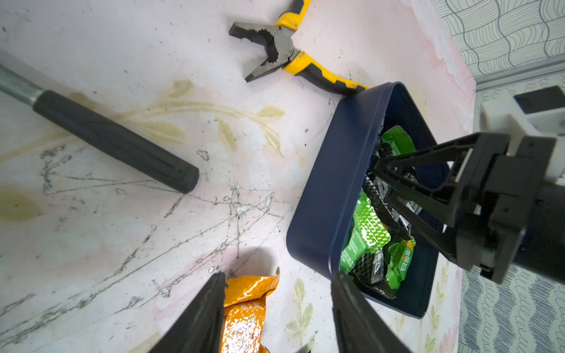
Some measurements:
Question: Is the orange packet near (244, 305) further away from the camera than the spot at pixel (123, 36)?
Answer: yes

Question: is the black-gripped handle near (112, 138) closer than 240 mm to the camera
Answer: yes

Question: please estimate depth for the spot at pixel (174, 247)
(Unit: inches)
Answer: 5.3 in

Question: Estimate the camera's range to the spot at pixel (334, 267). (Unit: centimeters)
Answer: 14.3 cm

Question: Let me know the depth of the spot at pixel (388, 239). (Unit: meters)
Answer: 0.190 m

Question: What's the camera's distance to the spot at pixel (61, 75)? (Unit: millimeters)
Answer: 105 mm

